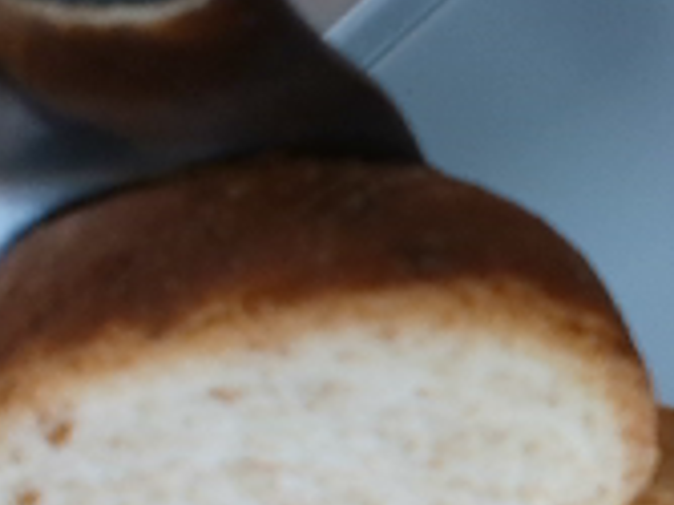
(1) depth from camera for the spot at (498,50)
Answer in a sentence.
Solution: It's 8.7 in away.
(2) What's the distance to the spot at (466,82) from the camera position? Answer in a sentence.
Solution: It's roughly 8.8 in from the lens.
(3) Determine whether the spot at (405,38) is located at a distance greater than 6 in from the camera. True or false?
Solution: true
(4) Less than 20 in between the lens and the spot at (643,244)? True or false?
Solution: true
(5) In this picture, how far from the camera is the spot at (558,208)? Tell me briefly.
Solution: Maybe 9.6 in.
